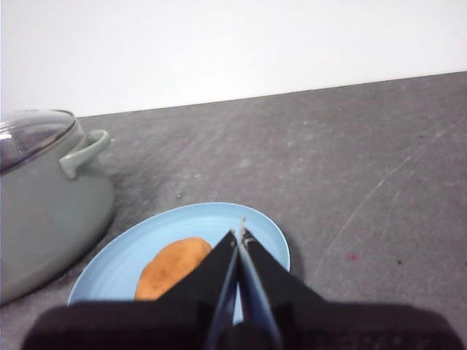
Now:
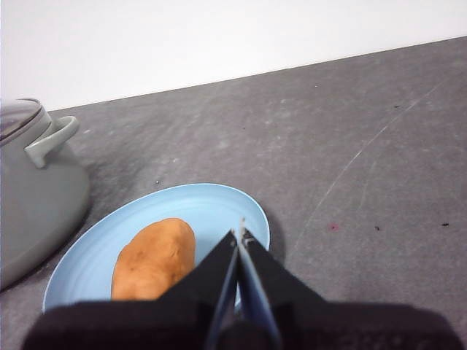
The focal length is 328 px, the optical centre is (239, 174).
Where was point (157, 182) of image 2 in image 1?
[179, 197]
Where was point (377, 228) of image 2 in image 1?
[399, 262]
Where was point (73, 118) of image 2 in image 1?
[104, 133]
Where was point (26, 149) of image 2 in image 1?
[60, 160]
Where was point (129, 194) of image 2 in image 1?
[151, 206]
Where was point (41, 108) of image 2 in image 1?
[75, 121]
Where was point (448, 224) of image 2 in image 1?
out of view
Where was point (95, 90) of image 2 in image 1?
[123, 100]
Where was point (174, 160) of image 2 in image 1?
[196, 176]
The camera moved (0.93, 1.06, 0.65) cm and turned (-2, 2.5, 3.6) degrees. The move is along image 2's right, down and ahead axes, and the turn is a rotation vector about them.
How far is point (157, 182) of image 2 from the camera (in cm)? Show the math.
In image 1: (179, 197)
Lens distortion: small
Without the rotation = (179, 197) rotated by (2, -2.5, -3.6) degrees = (165, 190)
Parallax in x = 165 − 157 = 8 px, too small to triangulate
Estimated depth ≈ 44.6 cm
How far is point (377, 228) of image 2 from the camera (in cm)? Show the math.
In image 1: (399, 262)
Lens distortion: small
Without the rotation = (399, 262) rotated by (2, -2.5, -3.6) degrees = (385, 239)
Parallax in y = 239 − 228 = 11 px
Pixels from centre = 239 − 174 = 65 px
Depth = (focal length × move down − pixels from centre × move ahead) / parallax = (328 × 1.06 − 65 × 0.65) / 11 = (347.68 − 42.25) / 11 = 305.43 / 11 = 27.8 cm
